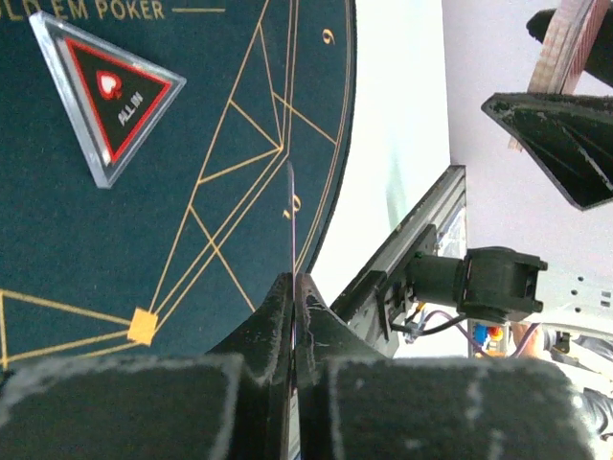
(1) Out of the spot at (19, 311) and the spot at (143, 220), which is closer in?
Options: the spot at (143, 220) | the spot at (19, 311)
Solution: the spot at (19, 311)
(2) How far is the spot at (19, 311) away from the spot at (143, 220)?
Options: 3.9 centimeters | 6.8 centimeters
Solution: 6.8 centimeters
(3) What's the z-distance of the spot at (232, 170) from the camera?
Options: 17.0 centimeters | 40.7 centimeters | 26.3 centimeters
Solution: 26.3 centimeters
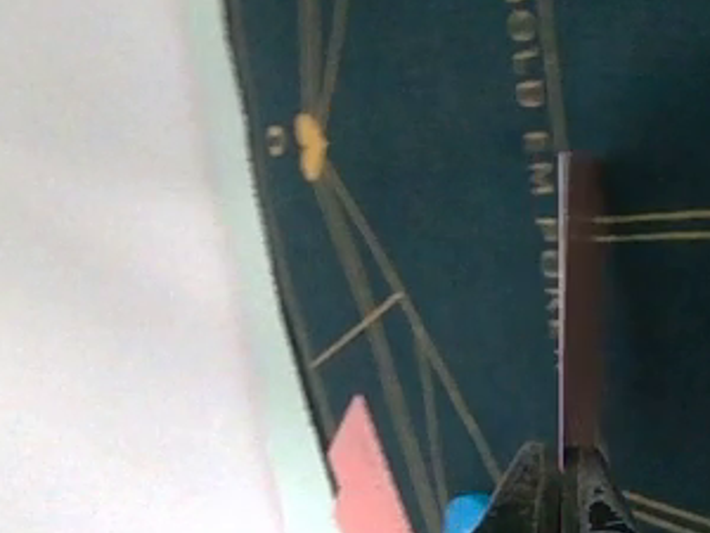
(4) Out of the spot at (261, 332) and the spot at (415, 432), which is closer in?
Options: the spot at (415, 432) | the spot at (261, 332)
Solution: the spot at (415, 432)
(5) How far is the spot at (114, 299) away from the spot at (526, 349)?
Options: 17.4 centimeters | 32.1 centimeters
Solution: 32.1 centimeters
(6) What's the z-distance of the spot at (526, 349) from the camera?
Options: 25.7 centimeters | 65.9 centimeters | 41.1 centimeters
Solution: 25.7 centimeters
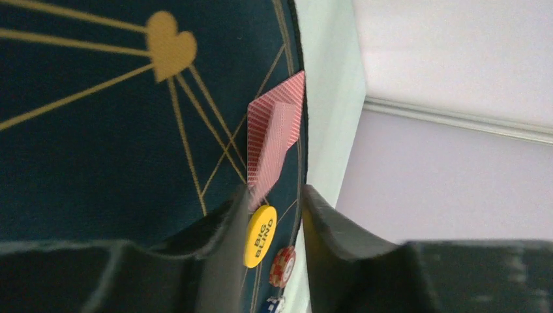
(7) Out of the spot at (467, 62) and the spot at (358, 219), which is closer in?
Options: the spot at (358, 219) | the spot at (467, 62)
Solution: the spot at (467, 62)
(8) How far is the spot at (186, 95) away from the spot at (32, 76)?
Options: 5.3 centimeters | 2.4 centimeters
Solution: 5.3 centimeters
(9) What's the z-distance of the spot at (323, 256) from the camera?
Options: 6.0 centimeters | 3.0 centimeters
Solution: 6.0 centimeters
